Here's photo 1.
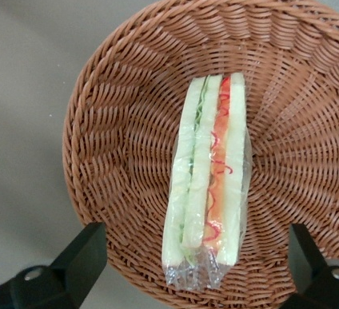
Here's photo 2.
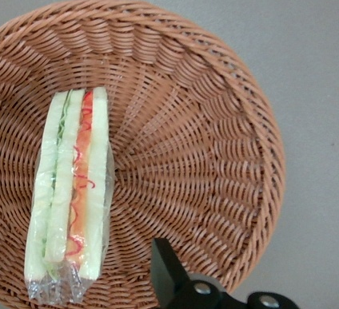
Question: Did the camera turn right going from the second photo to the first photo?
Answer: no

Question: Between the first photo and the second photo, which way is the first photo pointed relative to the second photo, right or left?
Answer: left

